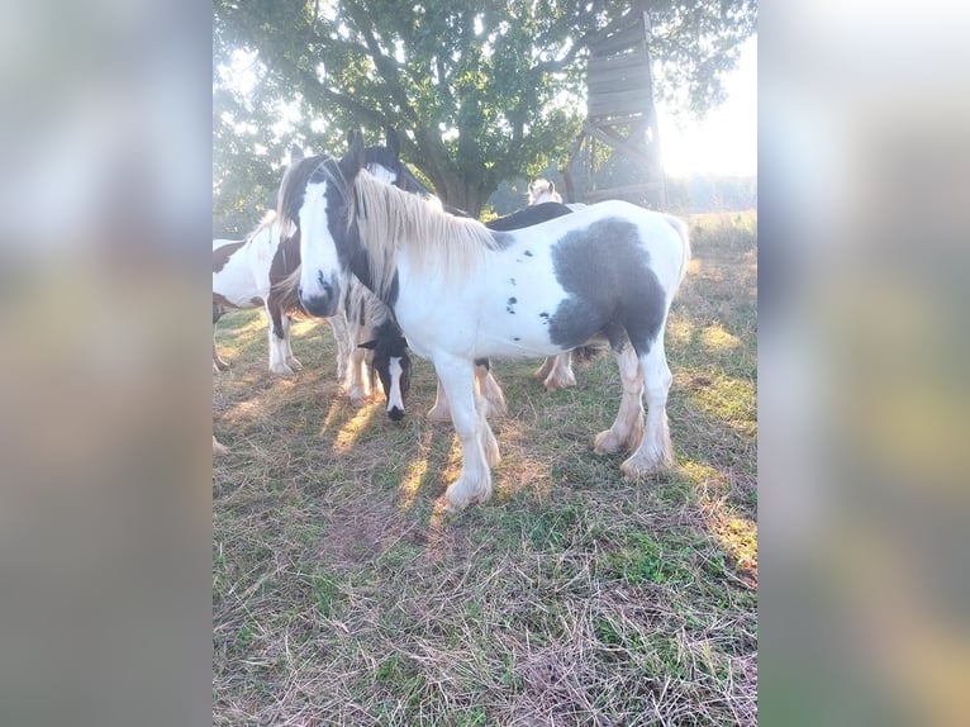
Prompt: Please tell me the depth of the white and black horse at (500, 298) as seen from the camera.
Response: Its depth is about 2.78 m.

